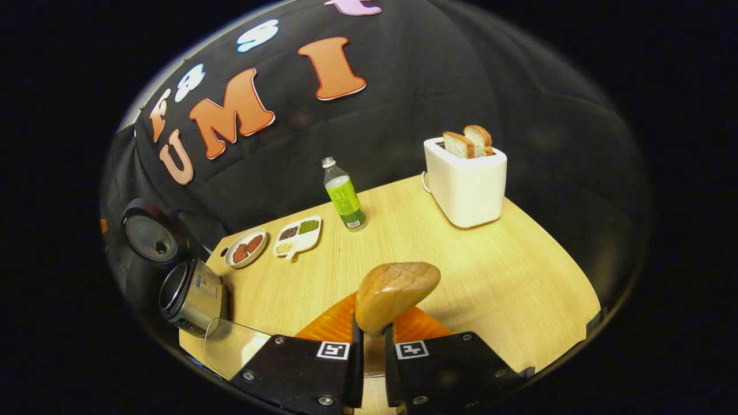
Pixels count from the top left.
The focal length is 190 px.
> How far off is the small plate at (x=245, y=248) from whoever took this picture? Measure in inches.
The small plate at (x=245, y=248) sits about 21.0 inches away.
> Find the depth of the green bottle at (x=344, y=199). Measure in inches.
Somewhere near 15.9 inches.
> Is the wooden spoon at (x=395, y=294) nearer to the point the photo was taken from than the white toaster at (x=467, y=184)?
Yes
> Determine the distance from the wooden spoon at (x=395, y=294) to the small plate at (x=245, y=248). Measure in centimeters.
Looks like 65.3 centimeters.
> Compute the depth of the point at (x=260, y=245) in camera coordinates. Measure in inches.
The depth is 19.8 inches.
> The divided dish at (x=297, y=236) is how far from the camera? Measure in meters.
0.496 meters.
